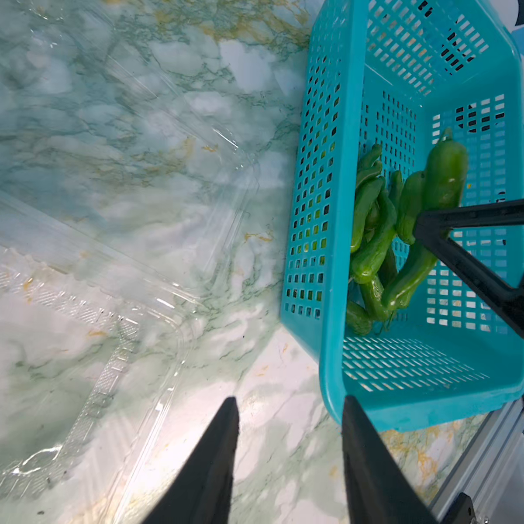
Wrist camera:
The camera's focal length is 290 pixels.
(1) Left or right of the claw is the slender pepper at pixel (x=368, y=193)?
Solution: right
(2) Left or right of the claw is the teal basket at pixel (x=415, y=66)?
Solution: right
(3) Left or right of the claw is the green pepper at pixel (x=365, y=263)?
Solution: right
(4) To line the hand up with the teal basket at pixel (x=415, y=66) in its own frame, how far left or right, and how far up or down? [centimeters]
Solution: 15.0 right; 10.8 up
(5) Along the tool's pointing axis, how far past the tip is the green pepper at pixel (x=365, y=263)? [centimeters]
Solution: 14.8
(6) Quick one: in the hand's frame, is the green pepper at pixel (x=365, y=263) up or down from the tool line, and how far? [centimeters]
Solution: 3.3 down
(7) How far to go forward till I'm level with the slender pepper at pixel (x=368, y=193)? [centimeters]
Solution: 19.1
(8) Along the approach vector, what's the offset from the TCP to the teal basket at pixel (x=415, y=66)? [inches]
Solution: 12.8
